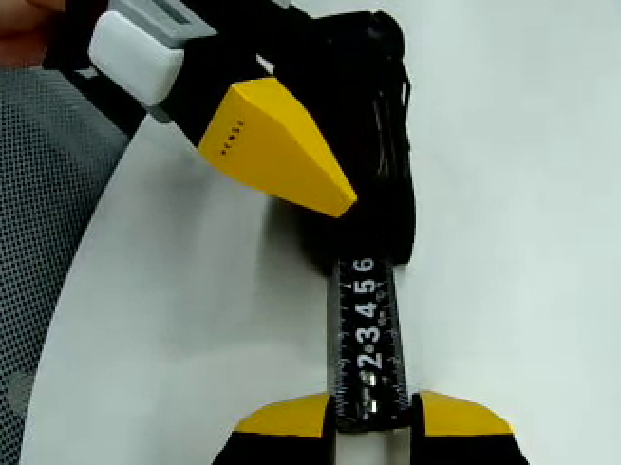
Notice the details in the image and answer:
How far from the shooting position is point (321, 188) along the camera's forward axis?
13.4 centimetres

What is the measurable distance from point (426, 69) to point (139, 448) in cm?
28.6

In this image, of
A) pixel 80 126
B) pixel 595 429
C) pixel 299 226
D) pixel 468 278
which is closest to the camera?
pixel 595 429

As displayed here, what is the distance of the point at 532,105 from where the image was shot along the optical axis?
0.688ft

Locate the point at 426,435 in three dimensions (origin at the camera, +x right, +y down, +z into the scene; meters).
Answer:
(0.025, 0.048, 0.083)

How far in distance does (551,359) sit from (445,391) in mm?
41

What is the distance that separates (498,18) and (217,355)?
0.343 m

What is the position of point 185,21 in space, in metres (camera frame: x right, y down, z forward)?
(-0.046, -0.071, 0.122)

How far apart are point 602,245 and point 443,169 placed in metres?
0.090

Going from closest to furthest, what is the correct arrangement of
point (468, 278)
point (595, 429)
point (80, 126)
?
1. point (595, 429)
2. point (468, 278)
3. point (80, 126)

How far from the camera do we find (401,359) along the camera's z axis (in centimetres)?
12.0

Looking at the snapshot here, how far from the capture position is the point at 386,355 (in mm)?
120

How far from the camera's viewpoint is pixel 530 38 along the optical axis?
261mm

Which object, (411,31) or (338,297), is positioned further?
(411,31)

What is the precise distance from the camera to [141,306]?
0.184 m

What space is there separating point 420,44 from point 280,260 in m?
0.218

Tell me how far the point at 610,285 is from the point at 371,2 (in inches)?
14.54

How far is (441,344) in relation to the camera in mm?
140

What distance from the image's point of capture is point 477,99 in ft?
0.744

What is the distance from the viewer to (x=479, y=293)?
0.149 metres

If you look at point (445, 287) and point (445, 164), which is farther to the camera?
point (445, 164)

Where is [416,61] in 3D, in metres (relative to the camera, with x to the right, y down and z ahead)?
(0.077, -0.127, 0.273)
